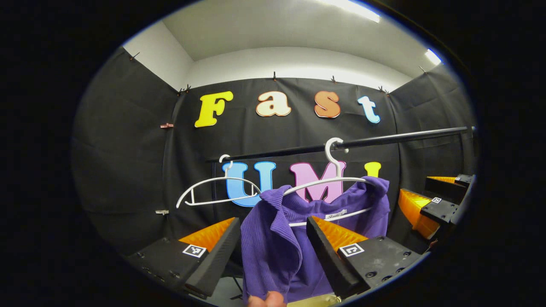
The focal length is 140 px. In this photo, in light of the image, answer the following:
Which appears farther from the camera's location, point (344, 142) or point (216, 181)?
point (216, 181)

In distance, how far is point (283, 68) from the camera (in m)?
1.001

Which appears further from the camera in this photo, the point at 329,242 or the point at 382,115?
the point at 382,115

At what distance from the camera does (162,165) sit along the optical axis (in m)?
0.803

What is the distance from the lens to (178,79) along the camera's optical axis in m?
1.071

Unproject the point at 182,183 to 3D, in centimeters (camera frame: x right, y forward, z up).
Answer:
(-65.4, 82.0, -23.5)

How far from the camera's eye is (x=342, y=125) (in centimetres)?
78.2

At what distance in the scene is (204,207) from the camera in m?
0.786

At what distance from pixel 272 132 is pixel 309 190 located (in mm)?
454

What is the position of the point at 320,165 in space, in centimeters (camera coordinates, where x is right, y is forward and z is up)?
(27.0, 73.1, -6.4)

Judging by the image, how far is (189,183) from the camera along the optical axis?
2.695ft

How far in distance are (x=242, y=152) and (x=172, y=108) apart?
2.732 ft

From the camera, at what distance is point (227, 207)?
0.774 meters

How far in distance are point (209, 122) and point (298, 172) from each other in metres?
0.720

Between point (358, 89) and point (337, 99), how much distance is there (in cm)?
27.4

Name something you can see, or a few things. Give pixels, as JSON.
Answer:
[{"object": "purple ribbed garment", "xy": [273, 247]}, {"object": "black rail", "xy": [384, 140]}, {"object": "white hanger", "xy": [328, 181]}]

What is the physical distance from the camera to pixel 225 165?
830 mm
